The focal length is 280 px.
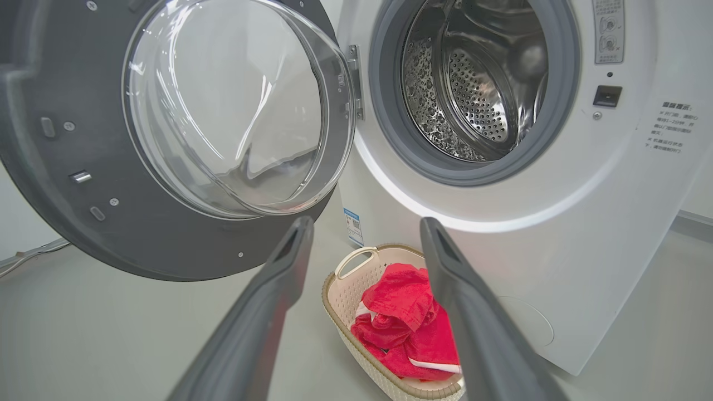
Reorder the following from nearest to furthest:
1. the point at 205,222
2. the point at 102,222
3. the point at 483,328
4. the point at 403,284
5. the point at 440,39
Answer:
1. the point at 483,328
2. the point at 102,222
3. the point at 205,222
4. the point at 403,284
5. the point at 440,39

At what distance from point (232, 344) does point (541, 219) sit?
42.1 centimetres

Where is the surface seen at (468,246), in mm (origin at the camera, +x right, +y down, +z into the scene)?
(195, 40, 473)

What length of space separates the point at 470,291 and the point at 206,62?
0.346 m

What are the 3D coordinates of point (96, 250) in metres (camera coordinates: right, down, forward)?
(-0.245, 0.026, 0.251)

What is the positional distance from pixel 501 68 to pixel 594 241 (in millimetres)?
520

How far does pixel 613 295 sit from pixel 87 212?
1.959 ft

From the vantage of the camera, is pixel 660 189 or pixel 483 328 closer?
pixel 483 328

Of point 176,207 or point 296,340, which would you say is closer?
point 176,207

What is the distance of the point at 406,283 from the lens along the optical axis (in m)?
0.459

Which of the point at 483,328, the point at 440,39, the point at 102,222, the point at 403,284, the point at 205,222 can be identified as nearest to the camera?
the point at 483,328

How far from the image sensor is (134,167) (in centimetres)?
26.3

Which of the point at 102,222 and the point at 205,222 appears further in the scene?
the point at 205,222

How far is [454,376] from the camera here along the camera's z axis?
0.449 m

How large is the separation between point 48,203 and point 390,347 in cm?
47.2

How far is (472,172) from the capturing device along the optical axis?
431mm

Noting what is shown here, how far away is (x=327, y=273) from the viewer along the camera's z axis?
0.755 metres

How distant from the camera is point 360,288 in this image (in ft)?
1.867

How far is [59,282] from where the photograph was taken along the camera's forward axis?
0.827 meters

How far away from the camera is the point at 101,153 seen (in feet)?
0.783

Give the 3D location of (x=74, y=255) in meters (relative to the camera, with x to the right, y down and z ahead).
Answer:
(-1.007, 0.117, 0.944)

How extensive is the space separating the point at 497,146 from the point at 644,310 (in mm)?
477

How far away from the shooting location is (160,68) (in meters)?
0.262
